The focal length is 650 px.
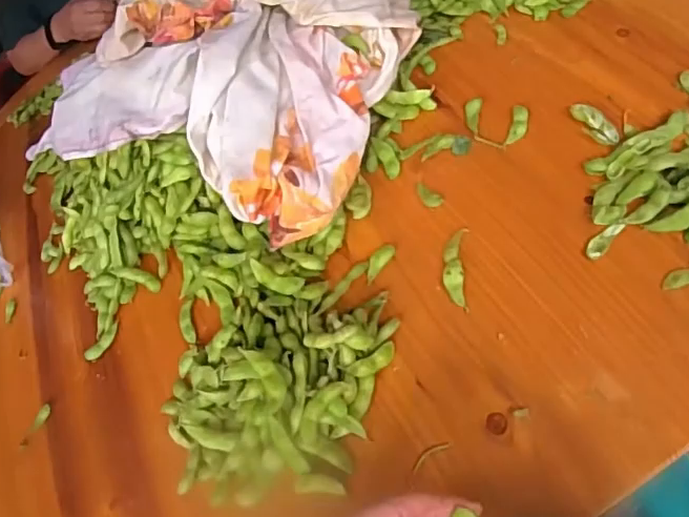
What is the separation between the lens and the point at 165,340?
1.796 feet

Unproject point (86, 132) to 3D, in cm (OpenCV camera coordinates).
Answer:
(-26.8, -13.3, 61.9)

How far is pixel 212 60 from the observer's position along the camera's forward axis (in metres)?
0.51

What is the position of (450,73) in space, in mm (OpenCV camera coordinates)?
(96, -182, 611)

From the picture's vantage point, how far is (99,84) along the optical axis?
600 mm

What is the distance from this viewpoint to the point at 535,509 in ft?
1.16

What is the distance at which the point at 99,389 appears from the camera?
1.800 feet

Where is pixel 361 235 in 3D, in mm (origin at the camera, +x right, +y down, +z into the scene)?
(13, -18, 523)

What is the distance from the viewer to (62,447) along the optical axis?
528 mm

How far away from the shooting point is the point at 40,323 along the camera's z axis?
651mm

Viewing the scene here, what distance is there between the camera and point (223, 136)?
1.712ft

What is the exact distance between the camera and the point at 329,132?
0.52 meters
